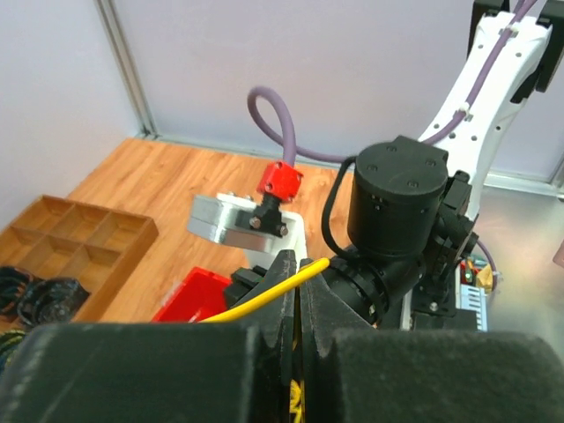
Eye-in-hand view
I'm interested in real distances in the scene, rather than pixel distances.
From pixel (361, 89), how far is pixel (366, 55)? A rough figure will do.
7cm
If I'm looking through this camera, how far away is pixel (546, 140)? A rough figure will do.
75cm
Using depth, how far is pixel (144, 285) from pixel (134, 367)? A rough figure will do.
70cm
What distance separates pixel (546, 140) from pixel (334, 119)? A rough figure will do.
45cm
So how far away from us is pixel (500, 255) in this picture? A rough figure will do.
68cm
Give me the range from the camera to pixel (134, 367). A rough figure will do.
3cm
